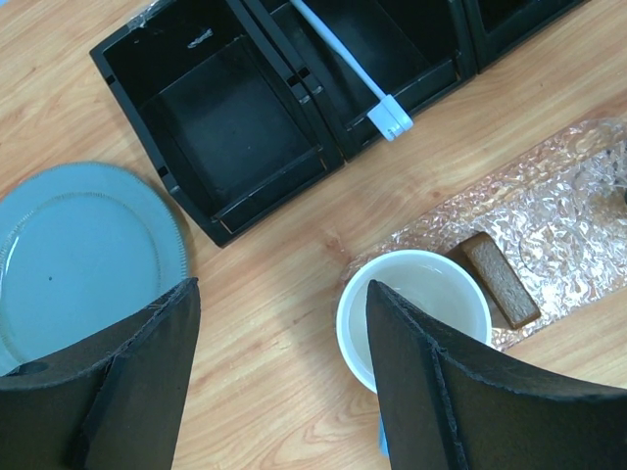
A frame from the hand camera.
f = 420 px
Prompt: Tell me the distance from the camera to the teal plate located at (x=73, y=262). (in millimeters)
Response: 372 millimeters

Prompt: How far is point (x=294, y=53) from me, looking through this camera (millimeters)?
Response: 298 millimeters

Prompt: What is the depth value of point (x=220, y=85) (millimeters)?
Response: 387 millimeters

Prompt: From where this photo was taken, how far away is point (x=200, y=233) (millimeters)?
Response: 369 millimeters

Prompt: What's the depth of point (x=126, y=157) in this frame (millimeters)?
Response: 391 millimeters

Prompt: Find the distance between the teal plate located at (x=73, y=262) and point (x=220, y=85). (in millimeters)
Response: 211 millimeters

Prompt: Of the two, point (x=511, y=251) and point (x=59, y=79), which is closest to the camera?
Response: point (x=511, y=251)

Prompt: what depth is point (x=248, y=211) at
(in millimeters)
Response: 327 millimeters

